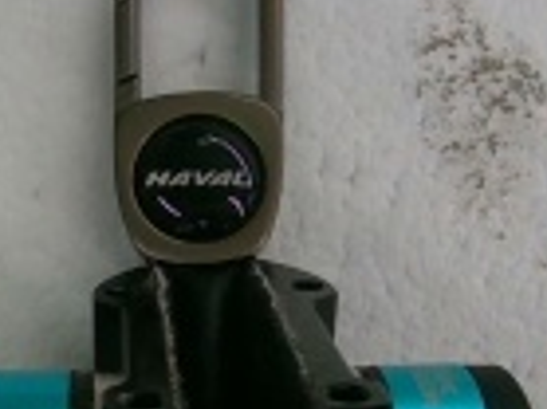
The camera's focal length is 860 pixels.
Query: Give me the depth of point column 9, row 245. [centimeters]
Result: The distance between the lens and point column 9, row 245 is 10.7 centimeters.
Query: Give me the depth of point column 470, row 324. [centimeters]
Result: The distance between the lens and point column 470, row 324 is 11.8 centimeters.
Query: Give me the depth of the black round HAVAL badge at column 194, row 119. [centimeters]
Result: The distance between the lens and the black round HAVAL badge at column 194, row 119 is 9.0 centimeters.
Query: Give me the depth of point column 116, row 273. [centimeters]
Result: The distance between the lens and point column 116, row 273 is 10.0 centimeters.
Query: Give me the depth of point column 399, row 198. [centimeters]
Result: The distance between the lens and point column 399, row 198 is 11.8 centimeters.
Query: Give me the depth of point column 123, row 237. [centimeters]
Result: The distance between the lens and point column 123, row 237 is 10.3 centimeters.
